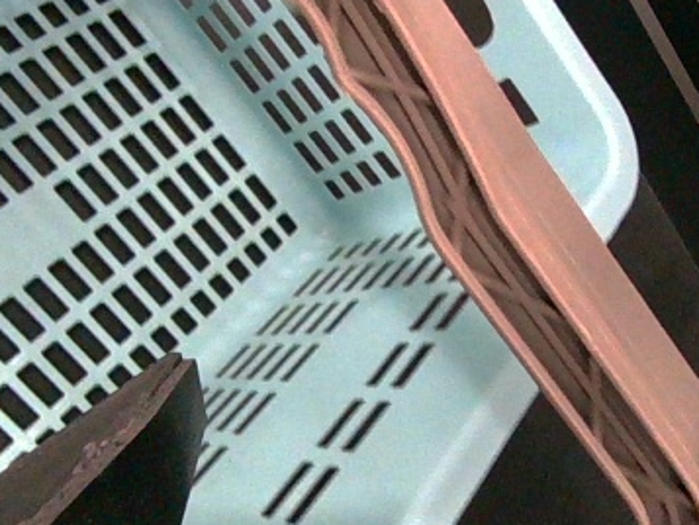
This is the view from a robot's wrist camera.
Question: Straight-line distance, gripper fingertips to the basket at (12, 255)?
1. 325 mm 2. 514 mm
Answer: 1

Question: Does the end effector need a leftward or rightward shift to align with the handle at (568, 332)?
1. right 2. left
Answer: 1

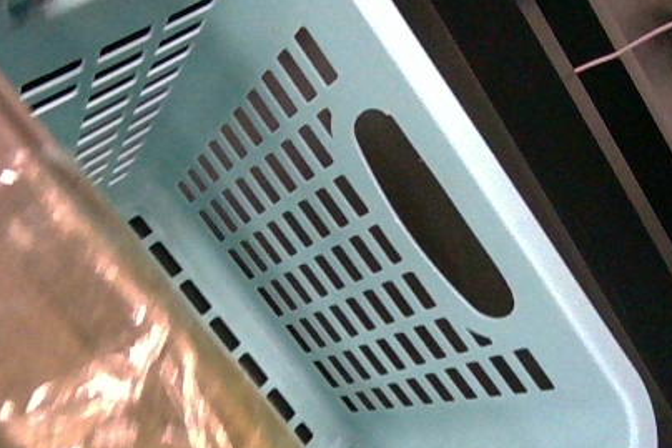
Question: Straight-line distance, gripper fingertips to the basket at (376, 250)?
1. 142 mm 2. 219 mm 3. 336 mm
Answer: 2

